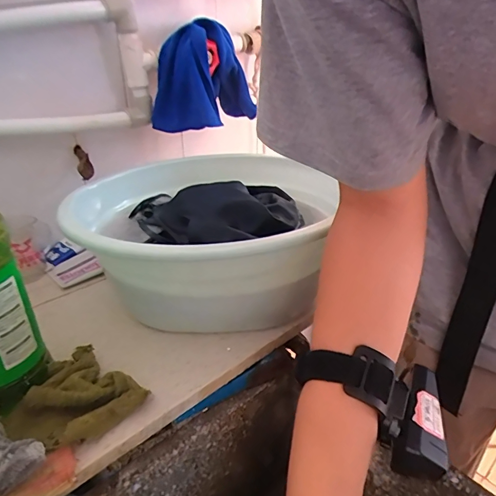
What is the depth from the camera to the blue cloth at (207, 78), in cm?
66.1
